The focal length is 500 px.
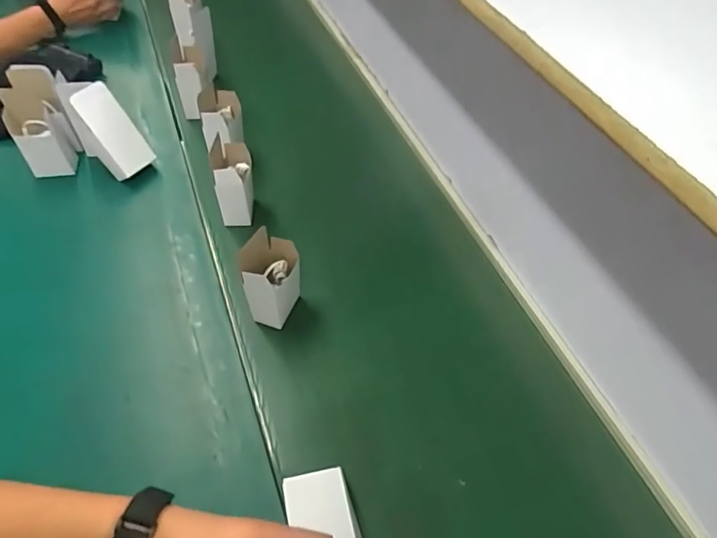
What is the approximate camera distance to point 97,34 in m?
1.16

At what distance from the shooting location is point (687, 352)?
1.940 ft

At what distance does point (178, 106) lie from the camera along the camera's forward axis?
97.2 centimetres

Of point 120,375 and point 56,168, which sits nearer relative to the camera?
point 120,375

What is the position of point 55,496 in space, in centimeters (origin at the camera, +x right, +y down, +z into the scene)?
(-21.6, 16.2, 35.9)

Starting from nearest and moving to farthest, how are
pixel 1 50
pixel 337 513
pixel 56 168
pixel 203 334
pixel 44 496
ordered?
pixel 44 496 → pixel 337 513 → pixel 203 334 → pixel 56 168 → pixel 1 50

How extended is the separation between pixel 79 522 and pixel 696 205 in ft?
1.39

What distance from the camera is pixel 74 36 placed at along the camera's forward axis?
115.2cm

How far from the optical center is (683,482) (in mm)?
573

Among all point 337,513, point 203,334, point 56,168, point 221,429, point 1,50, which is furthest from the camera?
point 1,50

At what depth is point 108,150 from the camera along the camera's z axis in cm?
82.8

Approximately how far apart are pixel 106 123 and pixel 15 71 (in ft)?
0.54

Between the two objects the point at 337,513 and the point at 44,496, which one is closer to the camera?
the point at 44,496

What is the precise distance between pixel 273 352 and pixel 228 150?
322 mm

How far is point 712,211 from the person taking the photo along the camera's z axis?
229 mm

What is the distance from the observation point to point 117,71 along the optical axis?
43.30 inches

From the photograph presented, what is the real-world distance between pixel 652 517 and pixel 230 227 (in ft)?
2.19

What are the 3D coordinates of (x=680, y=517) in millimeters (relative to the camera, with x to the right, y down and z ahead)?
(357, 275, 558)

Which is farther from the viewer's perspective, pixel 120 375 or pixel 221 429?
pixel 120 375

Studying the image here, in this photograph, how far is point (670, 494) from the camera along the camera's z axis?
57.4cm

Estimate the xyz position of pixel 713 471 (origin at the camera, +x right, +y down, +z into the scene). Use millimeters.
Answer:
(387, 221, 550)

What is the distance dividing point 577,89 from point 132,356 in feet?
2.07

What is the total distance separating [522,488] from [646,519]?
0.12 m
